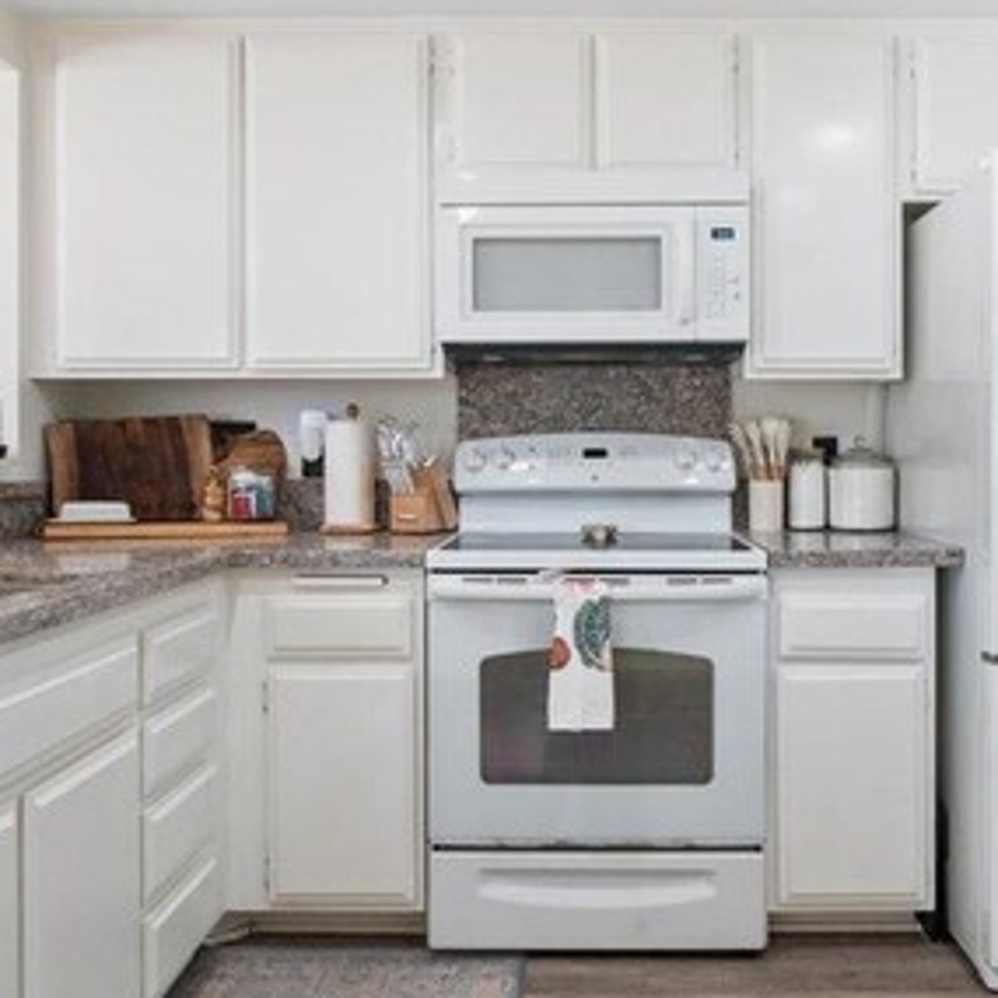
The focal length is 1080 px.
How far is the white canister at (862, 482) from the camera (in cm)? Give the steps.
Edges: (861, 441), (861, 534)
Actual span ≈ 24.5 cm
Span in the image = 534 - 441 = 93 px
Distance from the camera = focal length * actual span / span in the image = 1080 * 24.5 / 93 = 284.5 cm
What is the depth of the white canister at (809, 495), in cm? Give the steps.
Edges: (811, 449), (810, 532)
Actual span ≈ 22.4 cm
Span in the image = sqrt((811 - 810)^2 + (532 - 449)^2) = 83 px
Distance from the camera = focal length * actual span / span in the image = 1080 * 22.4 / 83 = 291.5 cm
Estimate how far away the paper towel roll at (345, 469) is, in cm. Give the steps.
Edges: (349, 404), (348, 534)
Actual span ≈ 34.9 cm
Span in the image = sqrt((349 - 348)^2 + (534 - 404)^2) = 130 px
Distance from the camera = focal length * actual span / span in the image = 1080 * 34.9 / 130 = 289.9 cm
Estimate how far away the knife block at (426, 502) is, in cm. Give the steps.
Edges: (423, 462), (423, 535)
Actual span ≈ 19.5 cm
Span in the image = 535 - 462 = 73 px
Distance from the camera = focal length * actual span / span in the image = 1080 * 19.5 / 73 = 288.5 cm
